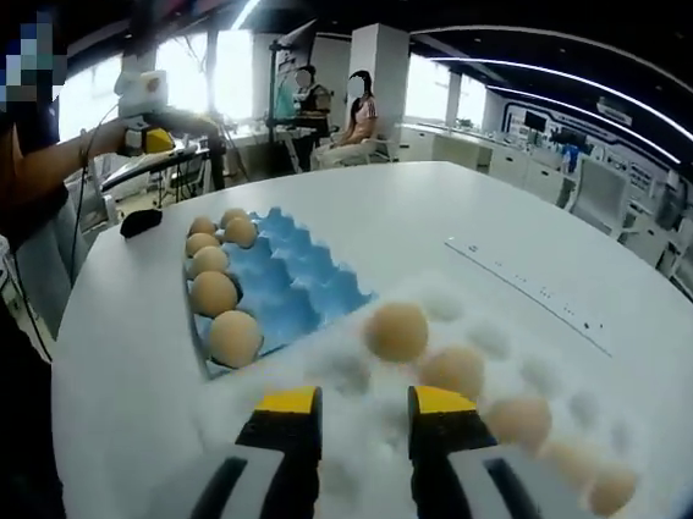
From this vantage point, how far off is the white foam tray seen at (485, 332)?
173 millimetres

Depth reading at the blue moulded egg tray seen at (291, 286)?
210 millimetres

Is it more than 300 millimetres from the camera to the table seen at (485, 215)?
yes

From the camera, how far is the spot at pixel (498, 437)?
97 millimetres

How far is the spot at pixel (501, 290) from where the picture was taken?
263 millimetres

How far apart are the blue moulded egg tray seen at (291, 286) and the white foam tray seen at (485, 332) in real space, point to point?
162 millimetres

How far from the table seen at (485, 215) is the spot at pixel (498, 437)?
454 millimetres

